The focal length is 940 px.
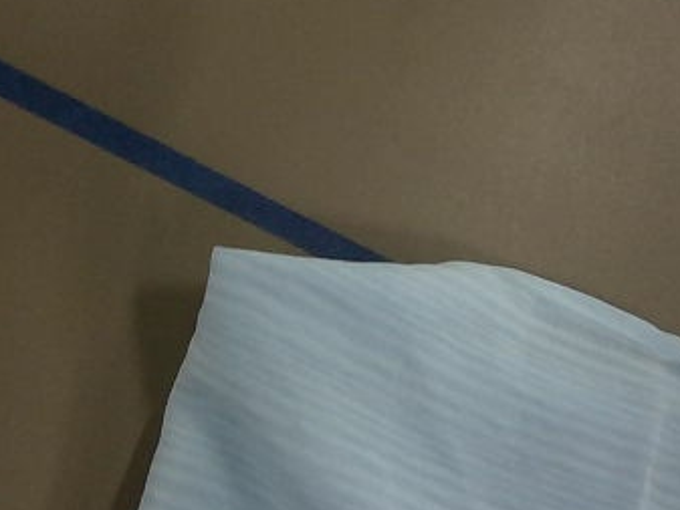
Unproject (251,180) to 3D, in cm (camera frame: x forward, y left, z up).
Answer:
(29.6, 2.8, 2.4)

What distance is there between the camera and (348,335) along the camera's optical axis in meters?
0.267

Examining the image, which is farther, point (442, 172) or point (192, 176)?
point (442, 172)

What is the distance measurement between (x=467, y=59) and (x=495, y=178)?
0.043m

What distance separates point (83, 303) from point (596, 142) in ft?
0.609

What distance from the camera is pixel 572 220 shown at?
1.080 feet

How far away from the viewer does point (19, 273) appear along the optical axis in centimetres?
27.0

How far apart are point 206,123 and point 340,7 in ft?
0.204

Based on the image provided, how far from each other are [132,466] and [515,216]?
150 millimetres

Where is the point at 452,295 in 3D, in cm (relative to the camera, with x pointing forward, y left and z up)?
(28.1, -3.4, -1.2)

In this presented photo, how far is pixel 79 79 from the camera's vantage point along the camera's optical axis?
0.931 feet

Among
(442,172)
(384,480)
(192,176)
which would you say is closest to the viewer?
(384,480)

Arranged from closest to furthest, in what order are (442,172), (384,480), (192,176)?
(384,480) < (192,176) < (442,172)

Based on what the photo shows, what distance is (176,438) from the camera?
0.258m

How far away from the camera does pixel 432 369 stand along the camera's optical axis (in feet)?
0.901

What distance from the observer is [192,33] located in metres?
0.298

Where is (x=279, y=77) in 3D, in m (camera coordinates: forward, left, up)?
(0.305, 0.020, 0.058)

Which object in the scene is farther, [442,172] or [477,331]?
[442,172]

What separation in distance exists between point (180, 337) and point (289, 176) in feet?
0.208

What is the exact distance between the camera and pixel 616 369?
0.303m

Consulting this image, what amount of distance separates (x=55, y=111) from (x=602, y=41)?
0.195 meters

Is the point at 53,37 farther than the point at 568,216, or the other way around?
the point at 568,216

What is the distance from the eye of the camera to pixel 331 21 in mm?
312
